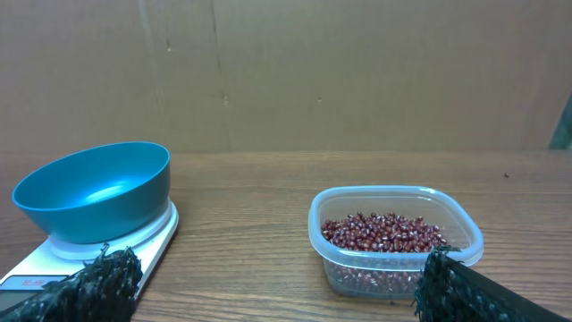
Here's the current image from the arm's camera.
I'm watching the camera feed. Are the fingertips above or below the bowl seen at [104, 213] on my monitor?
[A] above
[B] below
B
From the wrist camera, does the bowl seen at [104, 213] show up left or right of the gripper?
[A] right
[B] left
B
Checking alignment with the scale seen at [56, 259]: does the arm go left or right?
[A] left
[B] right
A
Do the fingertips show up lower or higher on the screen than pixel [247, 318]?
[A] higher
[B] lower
A
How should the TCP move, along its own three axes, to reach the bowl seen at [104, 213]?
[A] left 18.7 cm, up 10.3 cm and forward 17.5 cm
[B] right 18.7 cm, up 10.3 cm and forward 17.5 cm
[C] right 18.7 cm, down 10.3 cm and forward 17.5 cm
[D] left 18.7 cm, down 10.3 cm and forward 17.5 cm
D
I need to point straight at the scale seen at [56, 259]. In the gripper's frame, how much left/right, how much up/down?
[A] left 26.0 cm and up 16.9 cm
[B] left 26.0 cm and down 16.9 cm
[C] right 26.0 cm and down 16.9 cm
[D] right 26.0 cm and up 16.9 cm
B
